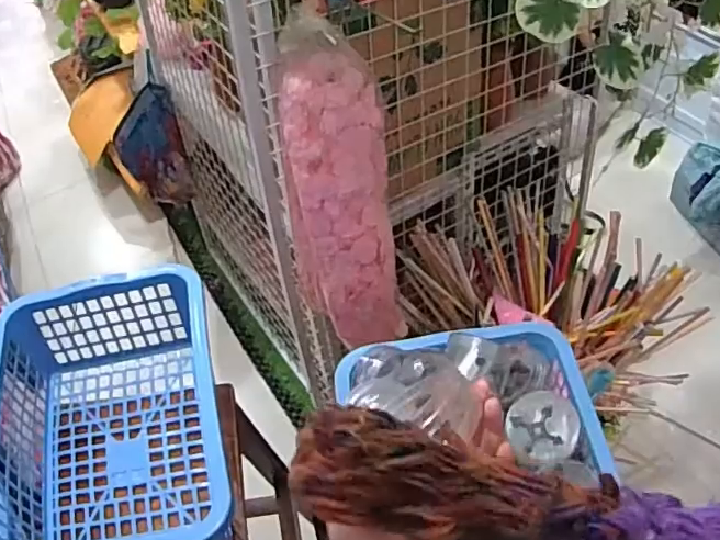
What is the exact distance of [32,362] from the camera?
89.5cm

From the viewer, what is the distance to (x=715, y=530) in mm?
379

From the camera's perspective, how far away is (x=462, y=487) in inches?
13.41

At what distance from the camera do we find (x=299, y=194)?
971 millimetres

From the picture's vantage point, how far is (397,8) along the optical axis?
980 mm

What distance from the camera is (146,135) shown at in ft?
5.712

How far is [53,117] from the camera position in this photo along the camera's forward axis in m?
3.180

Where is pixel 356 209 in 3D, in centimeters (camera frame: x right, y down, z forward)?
(-0.5, -8.9, 99.8)

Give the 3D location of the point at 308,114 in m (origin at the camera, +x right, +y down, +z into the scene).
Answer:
(-0.072, -0.209, 0.896)

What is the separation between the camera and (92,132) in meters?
2.374

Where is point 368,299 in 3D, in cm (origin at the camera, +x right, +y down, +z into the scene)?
(1.3, 4.7, 110.1)

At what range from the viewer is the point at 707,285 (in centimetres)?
193.7
